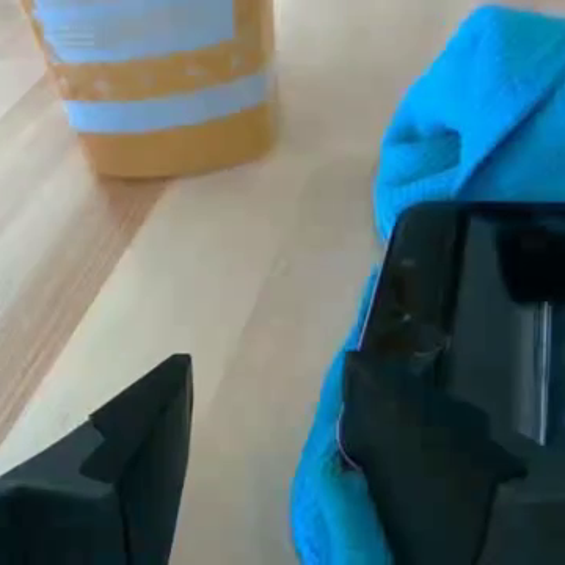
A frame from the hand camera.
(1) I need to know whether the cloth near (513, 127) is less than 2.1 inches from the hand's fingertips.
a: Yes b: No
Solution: b: No
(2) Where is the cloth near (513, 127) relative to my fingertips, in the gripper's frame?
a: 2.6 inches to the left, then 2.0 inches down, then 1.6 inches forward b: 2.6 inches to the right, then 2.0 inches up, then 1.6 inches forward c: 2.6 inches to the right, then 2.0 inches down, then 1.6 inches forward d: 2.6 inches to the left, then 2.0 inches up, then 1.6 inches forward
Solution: b: 2.6 inches to the right, then 2.0 inches up, then 1.6 inches forward
